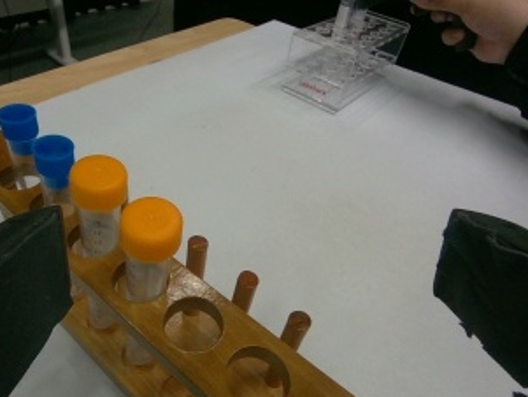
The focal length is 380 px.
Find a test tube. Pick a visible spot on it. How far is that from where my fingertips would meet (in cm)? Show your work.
Where the fingertips would meet: at (248, 233), depth ~ 11.4 cm
Test tube: at (14, 115), depth ~ 16.9 cm
Forward = object depth - fingertip depth = 16.9 - 11.4 = 5.5 cm
Right of the fingertips ~ -9.9 cm
Down from the fingertips ~ -4.9 cm
Total distance = sqrt(forward**2 + right**2 + down**2) = sqrt(5.5**2 + (-9.9)**2 + (-4.9)**2) = 12.3 cm
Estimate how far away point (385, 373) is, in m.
0.226
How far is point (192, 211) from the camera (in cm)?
30.9
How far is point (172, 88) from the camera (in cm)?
45.4
